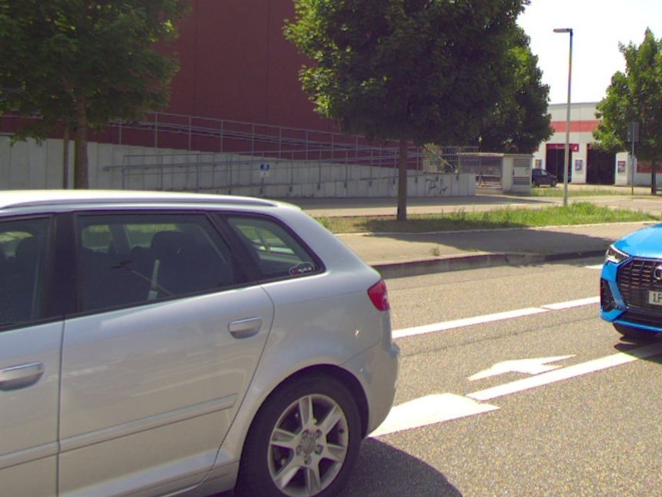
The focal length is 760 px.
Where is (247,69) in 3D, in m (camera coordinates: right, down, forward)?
(-3.09, -6.41, 28.31)

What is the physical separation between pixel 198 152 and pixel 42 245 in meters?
21.3

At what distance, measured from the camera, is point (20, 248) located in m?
3.03

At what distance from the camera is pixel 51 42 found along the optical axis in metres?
11.3

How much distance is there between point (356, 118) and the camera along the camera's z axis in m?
16.7

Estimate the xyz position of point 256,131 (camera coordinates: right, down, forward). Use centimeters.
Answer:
(-279, -428, 2887)

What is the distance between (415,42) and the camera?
1522 cm

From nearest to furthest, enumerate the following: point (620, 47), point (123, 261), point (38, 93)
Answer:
1. point (123, 261)
2. point (38, 93)
3. point (620, 47)

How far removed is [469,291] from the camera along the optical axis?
10000mm

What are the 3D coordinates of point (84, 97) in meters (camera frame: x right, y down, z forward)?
(-4.40, -2.61, 13.84)

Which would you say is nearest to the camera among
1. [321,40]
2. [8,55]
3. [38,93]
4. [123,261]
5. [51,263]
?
[51,263]

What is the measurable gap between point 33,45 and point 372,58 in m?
6.99

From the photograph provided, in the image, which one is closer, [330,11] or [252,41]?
[330,11]

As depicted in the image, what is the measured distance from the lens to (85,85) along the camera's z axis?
40.0ft

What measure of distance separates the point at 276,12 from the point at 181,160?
7340 millimetres

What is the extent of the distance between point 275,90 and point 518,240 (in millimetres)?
16008

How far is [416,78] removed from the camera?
16.7 metres

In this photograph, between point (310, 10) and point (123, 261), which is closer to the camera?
point (123, 261)

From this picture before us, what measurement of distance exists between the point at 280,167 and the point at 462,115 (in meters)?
12.0

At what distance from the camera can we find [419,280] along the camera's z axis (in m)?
11.0

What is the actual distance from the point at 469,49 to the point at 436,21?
7.56 ft

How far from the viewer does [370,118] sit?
1639 centimetres

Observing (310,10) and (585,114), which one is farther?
(585,114)
